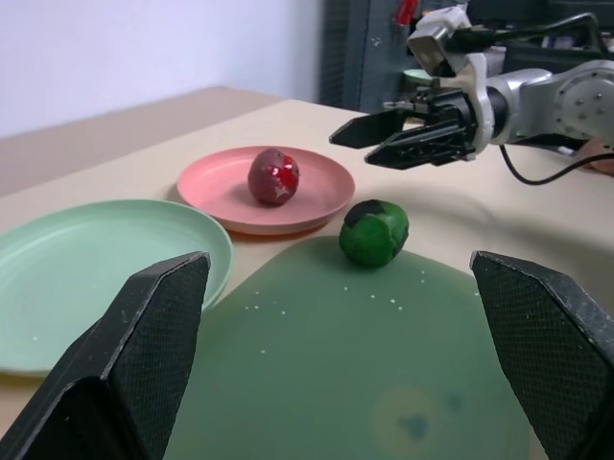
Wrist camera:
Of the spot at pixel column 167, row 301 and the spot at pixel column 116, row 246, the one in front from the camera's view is the spot at pixel column 167, row 301.
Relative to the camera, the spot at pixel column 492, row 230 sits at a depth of 38.9 cm.
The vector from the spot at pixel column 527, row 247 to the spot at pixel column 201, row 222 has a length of 31.0 cm.
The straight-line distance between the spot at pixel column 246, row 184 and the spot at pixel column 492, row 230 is 27.3 cm.
